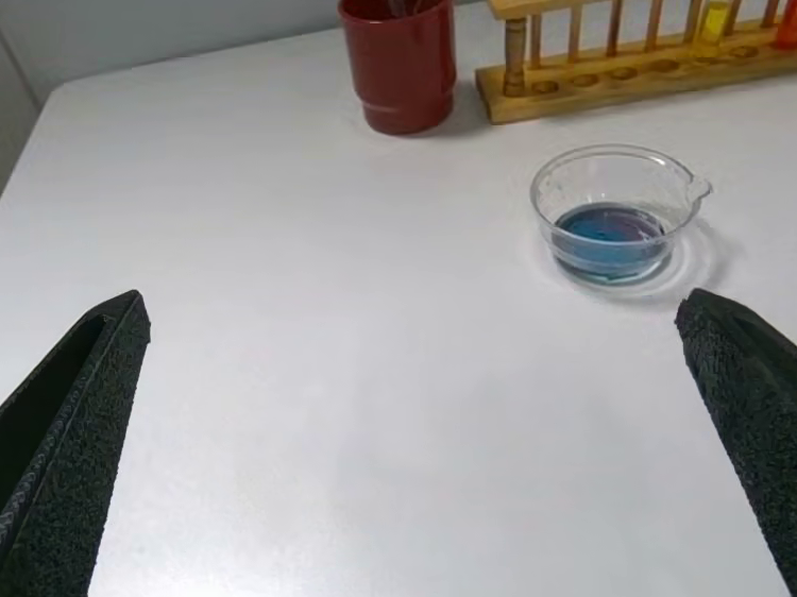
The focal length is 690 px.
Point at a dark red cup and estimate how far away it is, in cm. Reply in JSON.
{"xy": [400, 47], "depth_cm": 46.3}
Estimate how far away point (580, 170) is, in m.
0.435
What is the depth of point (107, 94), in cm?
63.6
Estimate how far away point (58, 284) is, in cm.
45.9
